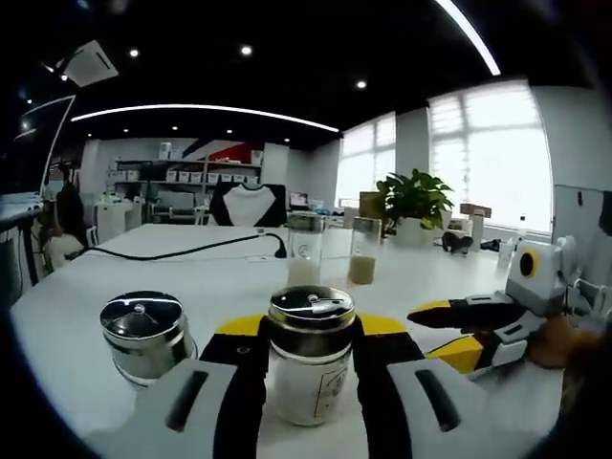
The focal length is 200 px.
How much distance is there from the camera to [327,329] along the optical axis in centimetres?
8.2

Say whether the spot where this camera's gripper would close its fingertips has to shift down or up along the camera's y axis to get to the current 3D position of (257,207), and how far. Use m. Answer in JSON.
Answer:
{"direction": "up", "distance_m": 0.164}

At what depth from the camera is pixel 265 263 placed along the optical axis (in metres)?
0.433

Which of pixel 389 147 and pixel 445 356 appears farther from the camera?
pixel 389 147

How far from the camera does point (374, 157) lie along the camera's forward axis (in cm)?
334.9

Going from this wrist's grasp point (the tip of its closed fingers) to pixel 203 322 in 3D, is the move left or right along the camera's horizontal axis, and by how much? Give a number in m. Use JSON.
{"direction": "left", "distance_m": 0.120}

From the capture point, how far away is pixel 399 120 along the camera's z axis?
2.709 meters

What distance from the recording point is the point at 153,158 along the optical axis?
367.7 centimetres

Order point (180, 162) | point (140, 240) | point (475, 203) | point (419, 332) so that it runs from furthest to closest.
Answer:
point (180, 162)
point (475, 203)
point (140, 240)
point (419, 332)

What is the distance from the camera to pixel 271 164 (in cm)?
504.9

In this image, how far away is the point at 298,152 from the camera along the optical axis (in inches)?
212.20

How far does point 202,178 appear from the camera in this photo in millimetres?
4229

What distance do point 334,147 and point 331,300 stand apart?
4821 mm

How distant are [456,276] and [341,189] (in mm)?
3944

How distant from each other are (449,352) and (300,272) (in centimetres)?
22.5

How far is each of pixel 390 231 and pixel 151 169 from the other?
12.326 ft

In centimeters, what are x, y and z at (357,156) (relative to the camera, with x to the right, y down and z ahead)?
(89.9, -143.0, 379.5)

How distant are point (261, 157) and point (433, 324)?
5274mm

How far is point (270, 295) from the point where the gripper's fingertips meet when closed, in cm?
17.5

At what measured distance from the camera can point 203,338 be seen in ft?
0.511

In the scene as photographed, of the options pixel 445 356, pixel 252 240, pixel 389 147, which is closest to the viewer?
pixel 445 356

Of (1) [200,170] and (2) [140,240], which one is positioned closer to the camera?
(2) [140,240]

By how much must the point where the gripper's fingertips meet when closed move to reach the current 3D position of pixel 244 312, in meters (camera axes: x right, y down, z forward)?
(-0.082, 0.054, 0.100)

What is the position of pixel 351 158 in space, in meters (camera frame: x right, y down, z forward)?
(0.810, -1.439, 3.950)

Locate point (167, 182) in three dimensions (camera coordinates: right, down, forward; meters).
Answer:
(-3.523, -1.107, 3.885)

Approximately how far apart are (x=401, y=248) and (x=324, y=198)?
13.488ft

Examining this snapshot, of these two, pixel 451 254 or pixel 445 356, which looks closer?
pixel 445 356
